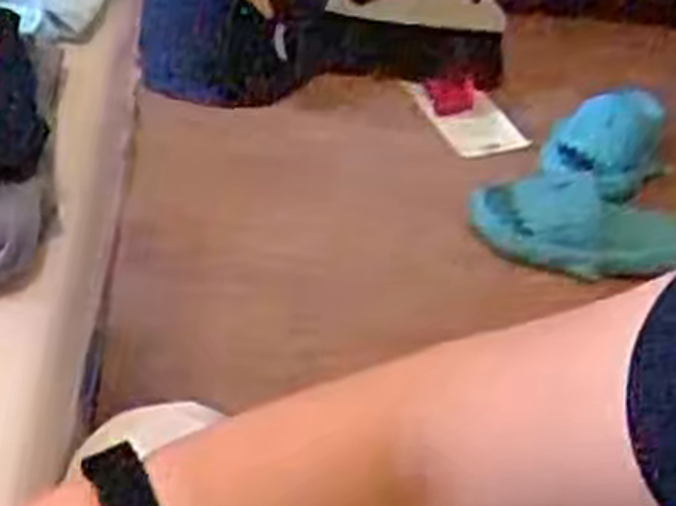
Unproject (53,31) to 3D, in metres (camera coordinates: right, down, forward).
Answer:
(-0.204, -0.160, 0.855)

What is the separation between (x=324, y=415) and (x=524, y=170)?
5.028 feet

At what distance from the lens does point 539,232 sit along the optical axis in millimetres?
1747

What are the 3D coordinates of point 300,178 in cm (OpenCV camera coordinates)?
(-5.5, -10.5, 173.0)

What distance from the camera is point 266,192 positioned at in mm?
1682

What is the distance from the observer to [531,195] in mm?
1759

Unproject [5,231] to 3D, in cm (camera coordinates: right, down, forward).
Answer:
(-19.2, -1.3, 68.5)

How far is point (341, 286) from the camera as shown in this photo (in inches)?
69.44

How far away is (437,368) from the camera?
42.8cm

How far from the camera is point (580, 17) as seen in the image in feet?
7.04

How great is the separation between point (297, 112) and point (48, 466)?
3.766 feet

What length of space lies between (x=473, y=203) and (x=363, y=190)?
15.9cm

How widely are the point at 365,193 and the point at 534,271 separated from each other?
25.7 cm

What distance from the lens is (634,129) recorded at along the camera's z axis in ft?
6.04

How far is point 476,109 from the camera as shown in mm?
1945

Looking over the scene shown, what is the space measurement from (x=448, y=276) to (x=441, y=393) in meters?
1.37

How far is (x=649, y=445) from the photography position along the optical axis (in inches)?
13.55

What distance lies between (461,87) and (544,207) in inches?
14.84
